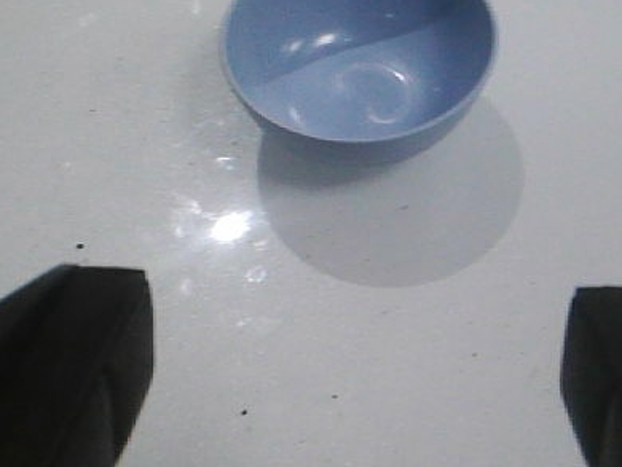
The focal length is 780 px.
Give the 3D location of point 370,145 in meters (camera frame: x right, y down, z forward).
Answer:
(0.026, -0.038, 0.340)

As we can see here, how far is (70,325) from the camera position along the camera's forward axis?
0.327ft

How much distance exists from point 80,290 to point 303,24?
0.34 m

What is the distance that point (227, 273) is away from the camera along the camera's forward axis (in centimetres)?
37.6

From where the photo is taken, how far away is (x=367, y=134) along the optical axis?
1.321 ft

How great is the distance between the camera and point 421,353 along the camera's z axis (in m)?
0.35

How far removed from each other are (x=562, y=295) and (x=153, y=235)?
0.20m

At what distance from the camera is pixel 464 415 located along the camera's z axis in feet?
1.09

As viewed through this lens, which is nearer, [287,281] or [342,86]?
[287,281]

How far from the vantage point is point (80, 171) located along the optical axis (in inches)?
16.19

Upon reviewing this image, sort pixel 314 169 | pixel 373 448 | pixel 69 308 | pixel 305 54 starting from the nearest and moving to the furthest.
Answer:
pixel 69 308 → pixel 373 448 → pixel 314 169 → pixel 305 54

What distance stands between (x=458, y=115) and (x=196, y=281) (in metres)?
0.14

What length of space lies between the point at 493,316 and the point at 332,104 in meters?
0.14

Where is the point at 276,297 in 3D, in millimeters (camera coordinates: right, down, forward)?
(-15, 29, 367)

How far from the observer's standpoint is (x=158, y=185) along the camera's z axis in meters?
0.40

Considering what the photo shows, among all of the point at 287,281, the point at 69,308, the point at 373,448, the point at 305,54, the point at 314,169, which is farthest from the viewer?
the point at 305,54

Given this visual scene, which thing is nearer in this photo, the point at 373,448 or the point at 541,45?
the point at 373,448

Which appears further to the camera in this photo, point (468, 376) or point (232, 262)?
point (232, 262)

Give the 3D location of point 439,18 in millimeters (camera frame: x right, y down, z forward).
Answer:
(68, -115, 408)

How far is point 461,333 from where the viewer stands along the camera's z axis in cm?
35.0

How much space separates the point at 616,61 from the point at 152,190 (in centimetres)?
26.0

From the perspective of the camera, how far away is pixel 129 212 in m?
0.40
